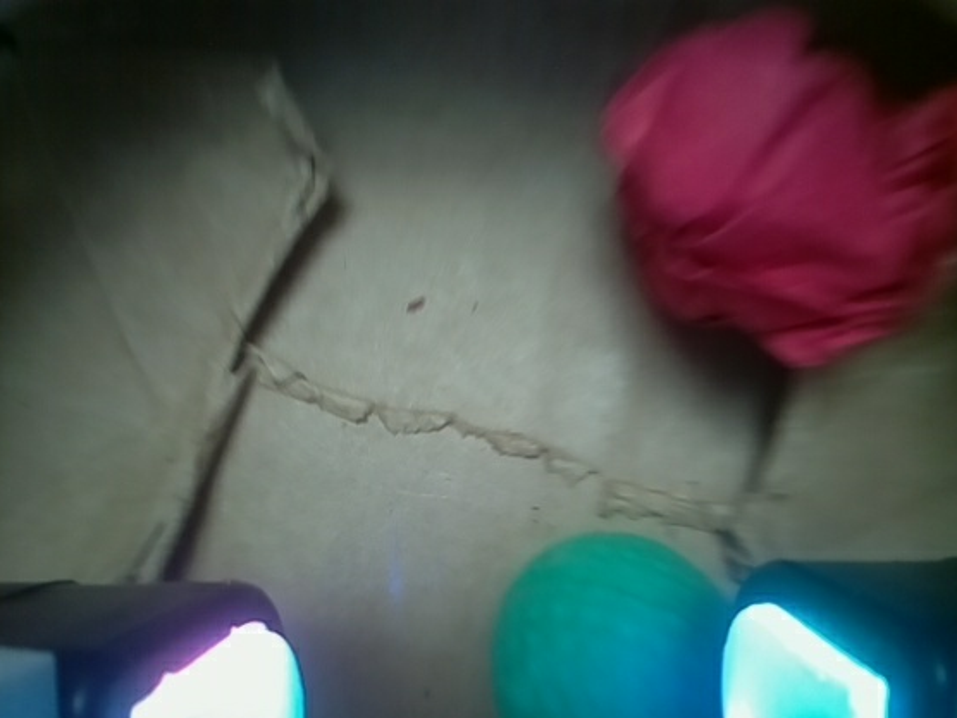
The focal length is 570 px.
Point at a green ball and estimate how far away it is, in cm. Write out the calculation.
Position in the image: (611, 629)
Opposite edges: (493, 665), (719, 674)
Size in pixels = sqrt((719 - 493)**2 + (674 - 665)**2) = 226 px
Actual size ~ 3.2 cm
Depth = focal length * actual size / size in pixels = 570 * 3.2 / 226 = 8.1 cm
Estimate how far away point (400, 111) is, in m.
0.12
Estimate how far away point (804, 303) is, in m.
0.07
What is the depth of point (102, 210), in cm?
11.6
